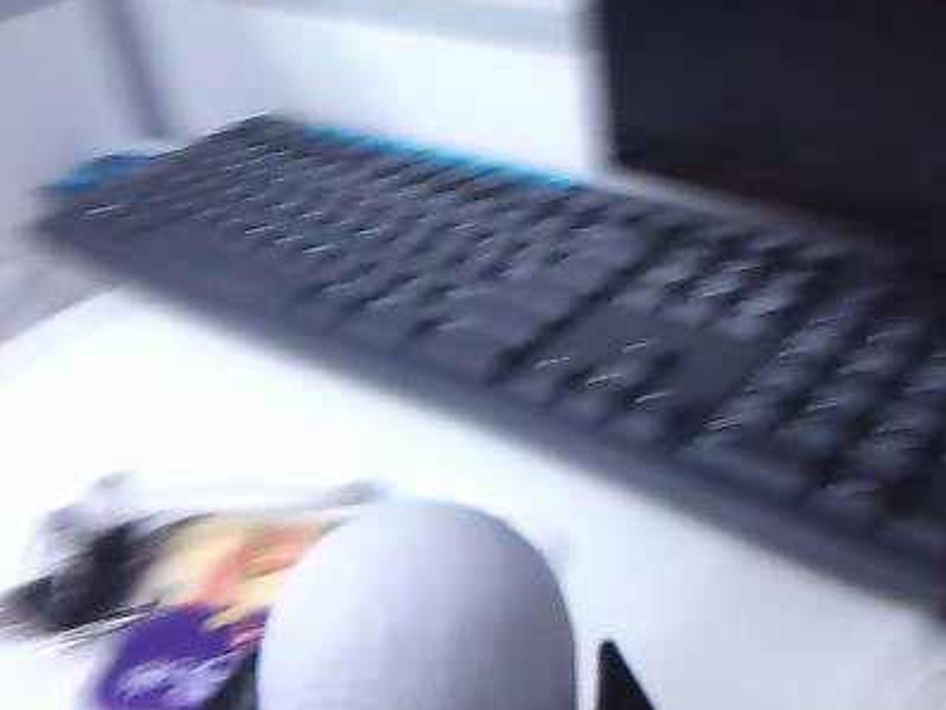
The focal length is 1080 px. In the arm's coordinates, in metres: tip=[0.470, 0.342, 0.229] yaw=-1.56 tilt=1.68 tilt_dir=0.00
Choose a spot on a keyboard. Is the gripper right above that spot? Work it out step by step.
Keyboard: pixel (842, 408)
Where the gripper would land: (443, 658)
Gap right in the picture ≈ 0.077 m
Gap up in the picture ≈ 0.191 m
Picture right, in the arm's axes = (cos(yaw), sin(yaw)) = (cos(-1.56), sin(-1.56)) = (0.011, -1.000)
Picture up, in the arm's axes = (-sin(yaw), cos(yaw)) = (1.000, 0.011)
Move = gap right × picture right + gap up × picture up = 0.077 × (0.011, -1.000) + 0.191 × (1.000, 0.011) = (0.192, -0.075) m
Goal = tip + move = (0.470, 0.342) + (0.192, -0.075) = (0.662, 0.267) m
Length of the move = √(0.192² + (-0.075)²) = 0.206 m
Lined up (within 0.02 m)? 0.206 ≥ 0.02, so no
